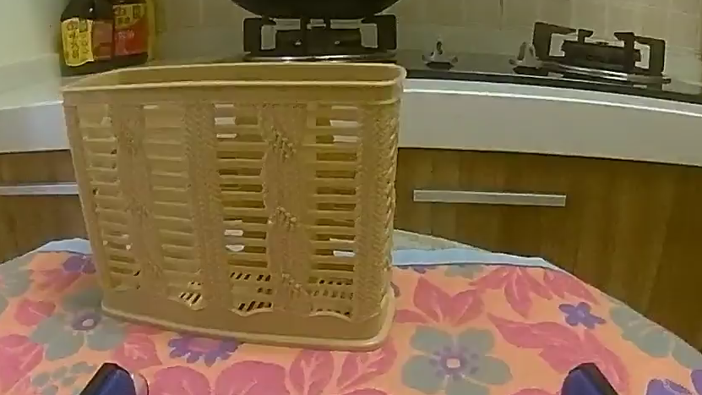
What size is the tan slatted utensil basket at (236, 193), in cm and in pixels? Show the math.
Physical span ≈ 16.4 cm
Edge pixels: (223, 335), (233, 63)
Span in the image = √((233 − 223)² + (335 − 63)²) = 272 px
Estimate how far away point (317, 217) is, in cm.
25.9
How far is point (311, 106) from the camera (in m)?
0.23
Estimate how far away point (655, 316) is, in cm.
51.5
